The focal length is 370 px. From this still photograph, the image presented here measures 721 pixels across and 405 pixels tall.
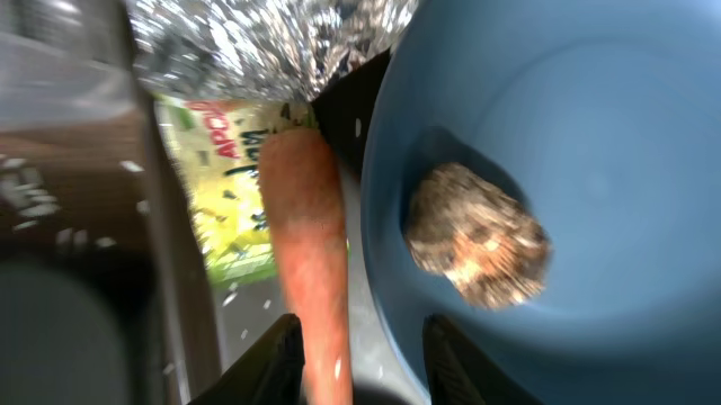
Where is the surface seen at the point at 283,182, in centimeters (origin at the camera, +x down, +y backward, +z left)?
(-0.7, -12.0, 2.6)

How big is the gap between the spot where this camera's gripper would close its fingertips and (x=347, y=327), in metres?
0.05

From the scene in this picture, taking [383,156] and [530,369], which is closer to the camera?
[383,156]

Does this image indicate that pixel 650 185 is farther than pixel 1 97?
Yes

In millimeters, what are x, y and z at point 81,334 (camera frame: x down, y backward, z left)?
(55, -152, 118)

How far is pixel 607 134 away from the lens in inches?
5.85

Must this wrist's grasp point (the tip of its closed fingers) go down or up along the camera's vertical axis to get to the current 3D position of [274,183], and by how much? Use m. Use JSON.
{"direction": "up", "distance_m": 0.040}

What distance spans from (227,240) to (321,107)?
0.06 m

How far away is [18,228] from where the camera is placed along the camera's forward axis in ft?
0.48

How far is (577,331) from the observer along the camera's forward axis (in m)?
0.16

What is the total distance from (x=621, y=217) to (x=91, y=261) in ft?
0.73

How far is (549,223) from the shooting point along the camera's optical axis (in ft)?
0.51

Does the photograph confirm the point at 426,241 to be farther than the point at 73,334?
No

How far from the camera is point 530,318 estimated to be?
0.528ft

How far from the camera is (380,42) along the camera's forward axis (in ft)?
0.45

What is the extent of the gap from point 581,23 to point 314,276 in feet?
0.46

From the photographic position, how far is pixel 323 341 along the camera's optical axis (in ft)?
0.45

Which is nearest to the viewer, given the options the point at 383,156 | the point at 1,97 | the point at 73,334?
the point at 383,156

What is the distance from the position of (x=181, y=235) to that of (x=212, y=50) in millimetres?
75

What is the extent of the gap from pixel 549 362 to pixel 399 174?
10.7 cm

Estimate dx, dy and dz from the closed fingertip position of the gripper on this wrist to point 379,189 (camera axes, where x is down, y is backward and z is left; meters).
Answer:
(-0.038, -0.015, -0.006)

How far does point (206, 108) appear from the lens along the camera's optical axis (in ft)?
0.39

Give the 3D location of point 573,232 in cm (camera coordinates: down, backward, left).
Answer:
(1.2, -15.6, -9.0)

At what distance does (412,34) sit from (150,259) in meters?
0.13

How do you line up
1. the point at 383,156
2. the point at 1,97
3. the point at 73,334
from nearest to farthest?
the point at 383,156, the point at 1,97, the point at 73,334

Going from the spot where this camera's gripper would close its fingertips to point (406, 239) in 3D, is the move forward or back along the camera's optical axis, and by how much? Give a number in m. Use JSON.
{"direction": "forward", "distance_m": 0.035}

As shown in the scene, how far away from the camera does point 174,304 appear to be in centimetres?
15.2
